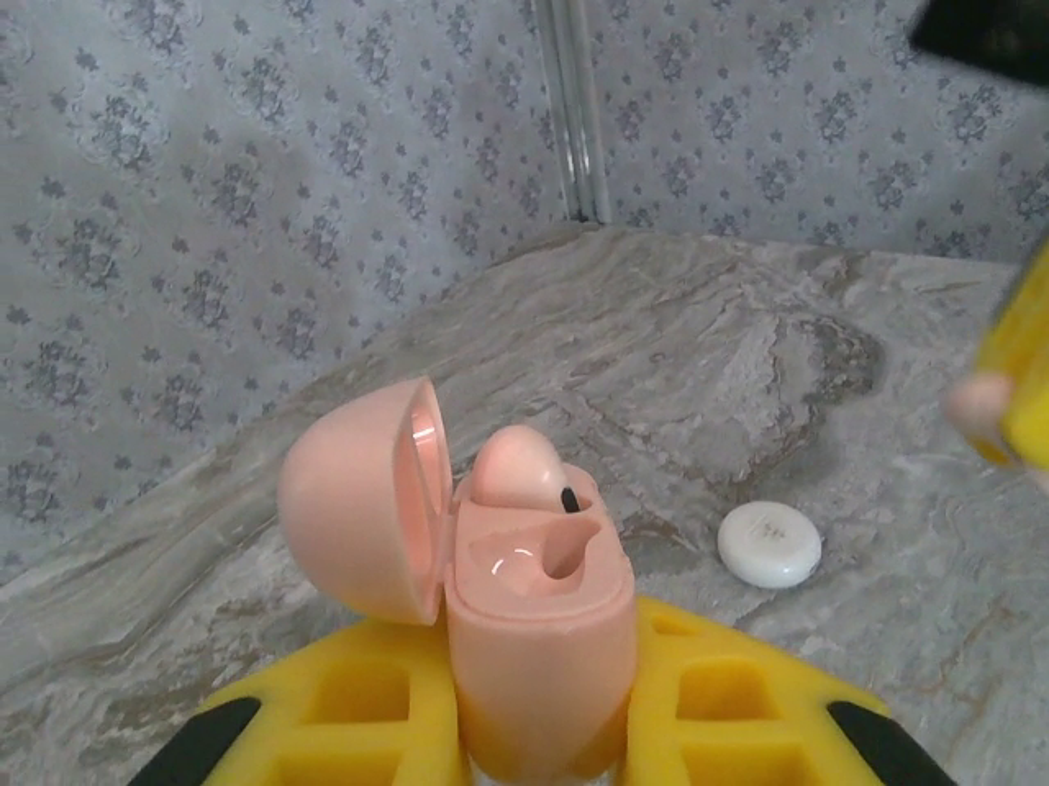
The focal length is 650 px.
how far is the white round disc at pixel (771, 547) from the camera along each axis (x right, y down, z forward)? give three numbers in m.
Answer: (0.117, 0.075, 0.313)
in camera coordinates (x right, y down, z forward), what is the position of the case lid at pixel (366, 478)? use m.
Answer: (-0.017, 0.009, 0.064)
